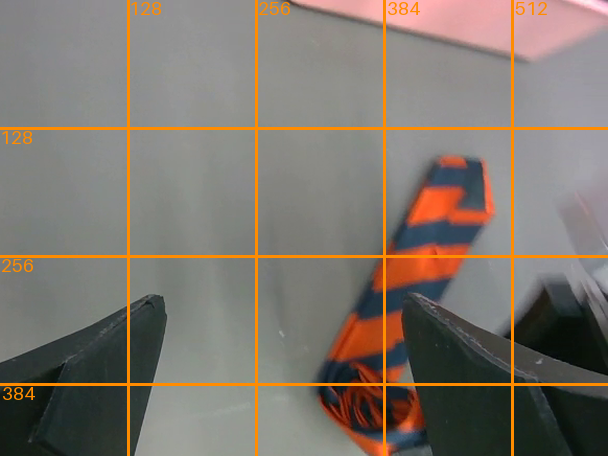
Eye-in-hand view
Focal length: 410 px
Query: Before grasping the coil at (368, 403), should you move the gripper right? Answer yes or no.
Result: yes
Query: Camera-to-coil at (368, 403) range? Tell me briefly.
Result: Close to 0.251 m.
